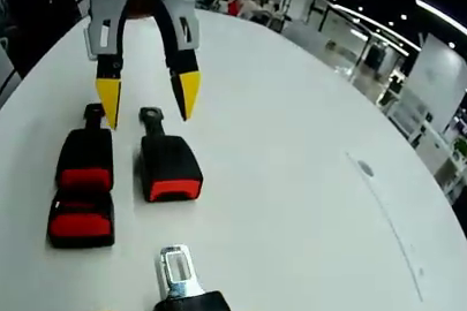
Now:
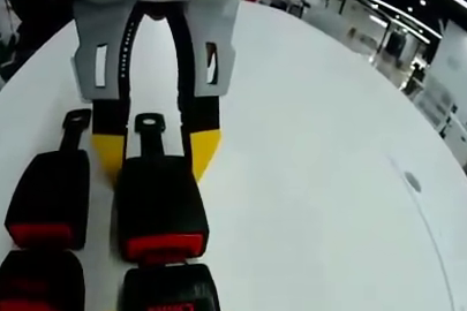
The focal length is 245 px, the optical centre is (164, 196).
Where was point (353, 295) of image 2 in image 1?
[311, 238]
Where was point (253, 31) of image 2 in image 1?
[232, 44]
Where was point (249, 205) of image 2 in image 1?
[227, 171]
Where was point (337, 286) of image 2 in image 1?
[297, 229]
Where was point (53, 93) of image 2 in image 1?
[70, 89]
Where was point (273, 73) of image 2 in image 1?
[249, 82]
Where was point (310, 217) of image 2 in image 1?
[273, 182]
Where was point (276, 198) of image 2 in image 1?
[247, 168]
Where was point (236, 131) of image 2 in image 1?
[217, 124]
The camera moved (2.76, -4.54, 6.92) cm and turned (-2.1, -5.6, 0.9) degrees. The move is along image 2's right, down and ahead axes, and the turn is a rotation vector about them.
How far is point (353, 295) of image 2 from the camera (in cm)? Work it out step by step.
Match in image 1: (311, 238)
Lens distortion: too large to triangulate
Depth by eye ~ 14.0 cm
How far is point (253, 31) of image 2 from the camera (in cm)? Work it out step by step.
Match in image 1: (232, 44)
Lens distortion: too large to triangulate
Depth by eye ~ 53.5 cm
